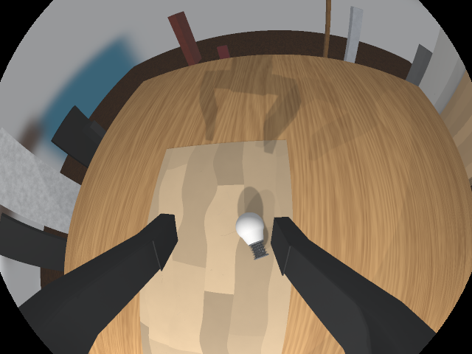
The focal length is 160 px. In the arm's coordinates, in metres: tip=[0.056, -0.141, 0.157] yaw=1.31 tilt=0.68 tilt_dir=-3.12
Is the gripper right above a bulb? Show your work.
Bulb: at (252, 233)
Going straight down, the gripper lands at: (243, 239)
Offset right in the picture ≈ 0.013 m
Offset up in the picture ≈ 0.003 m
Picture right, in the arm's axes = (cos(yaw), sin(yaw)) = (cos(1.31), sin(1.31)) = (0.258, 0.966)
Picture up, in the arm's axes = (-sin(yaw), cos(yaw)) = (-0.966, 0.258)
Move = offset right * picture right + offset up * picture up = 0.013 * (0.258, 0.966) + 0.003 * (-0.966, 0.258) = (0.000, 0.013) m
Goal = tip + move = (0.056, -0.141) + (0.000, 0.013) = (0.056, -0.128) m
Length of the move = sqrt(0.000^2 + 0.013^2) = 0.013 m
Lined up (within 0.02 m)? 0.013 < 0.02, so yes
